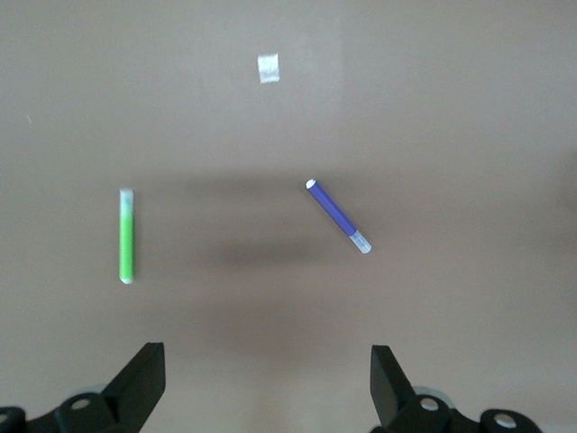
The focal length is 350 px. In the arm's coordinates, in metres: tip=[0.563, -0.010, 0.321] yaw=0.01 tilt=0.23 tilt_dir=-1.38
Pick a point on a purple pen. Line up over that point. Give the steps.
Purple pen: pixel (313, 187)
Where the gripper would land: (272, 191)
Gap right in the picture ≈ 0.054 m
Gap up in the picture ≈ 0.006 m
Picture right, in the arm's axes = (cos(yaw), sin(yaw)) = (cos(0.01), sin(0.01)) = (1.000, 0.010)
Picture up, in the arm's axes = (-sin(yaw), cos(yaw)) = (-0.010, 1.000)
Move = gap right · picture right + gap up · picture up = 0.054 · (1.000, 0.010) + 0.006 · (-0.010, 1.000) = (0.054, 0.007) m
New position = tip + move = (0.563, -0.010) + (0.054, 0.007) = (0.617, -0.003) m
Distance to move = √(0.054² + 0.007²) = 0.054 m
Lined up before moving (within 0.02 m)? 0.054 ≥ 0.02, so no
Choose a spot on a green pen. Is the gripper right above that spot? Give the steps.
Green pen: pixel (127, 196)
Where the gripper would land: (272, 191)
Gap right in the picture ≈ -0.194 m
Gap up in the picture ≈ 0.000 m
Picture right, in the arm's axes = (cos(yaw), sin(yaw)) = (cos(0.01), sin(0.01)) = (1.000, 0.010)
Picture up, in the arm's axes = (-sin(yaw), cos(yaw)) = (-0.010, 1.000)
Move = gap right · picture right + gap up · picture up = -0.194 · (1.000, 0.010) + 0.000 · (-0.010, 1.000) = (-0.194, -0.002) m
New position = tip + move = (0.563, -0.010) + (-0.194, -0.002) = (0.369, -0.012) m
Distance to move = √((-0.194)² + (-0.002)²) = 0.194 m
Lined up (within 0.02 m)? 0.194 ≥ 0.02, so no
